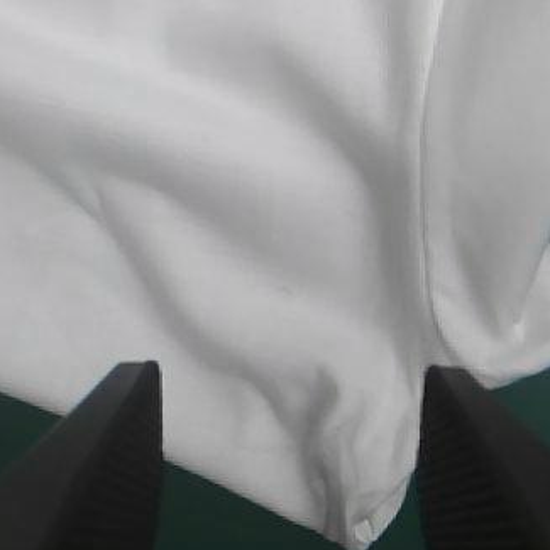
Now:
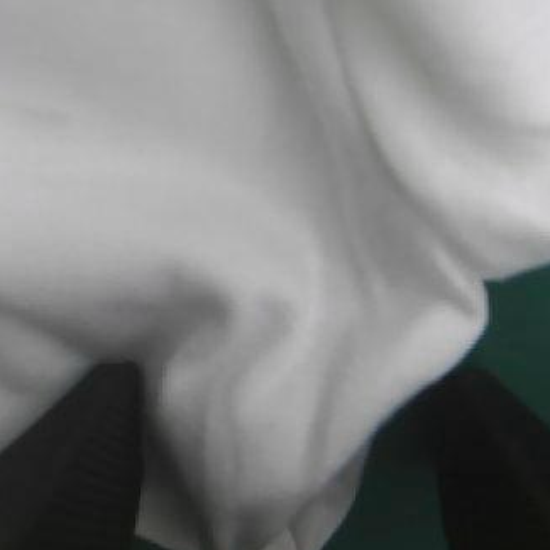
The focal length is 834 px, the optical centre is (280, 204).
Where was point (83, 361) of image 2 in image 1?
[286, 395]
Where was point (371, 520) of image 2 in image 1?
[415, 513]
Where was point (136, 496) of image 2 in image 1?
on the gripper
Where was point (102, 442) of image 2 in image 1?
on the gripper
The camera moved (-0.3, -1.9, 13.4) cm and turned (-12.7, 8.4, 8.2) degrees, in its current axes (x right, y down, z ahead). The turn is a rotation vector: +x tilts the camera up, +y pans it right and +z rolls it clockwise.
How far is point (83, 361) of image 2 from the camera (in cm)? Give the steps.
Match in image 1: (286, 395)
Lens distortion: small
Without the rotation = (286, 395) rotated by (12.7, -8.4, -8.2) degrees = (178, 214)
Disparity in y = 214 - 361 = -147 px
Pixels from centre = 214 - 204 = 10 px
Depth = (focal length * move down - pixels from centre * move ahead) / disparity = (834 * (-1.9) - 10 * 13.4) / (-147) = (-1584.6 - 134) / (-147) = -1718.6 / (-147) = 11.7 cm
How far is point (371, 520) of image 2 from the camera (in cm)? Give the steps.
Match in image 1: (415, 513)
Lens distortion: small
Without the rotation = (415, 513) rotated by (12.7, -8.4, -8.2) degrees = (315, 301)
Disparity in y = 301 - 520 = -219 px
Pixels from centre = 301 - 204 = 97 px
Depth = (focal length * move down - pixels from centre * move ahead) / disparity = (834 * (-1.9) - 97 * 13.4) / (-219) = (-1584.6 - 1299.8) / (-219) = -2884.4 / (-219) = 13.2 cm
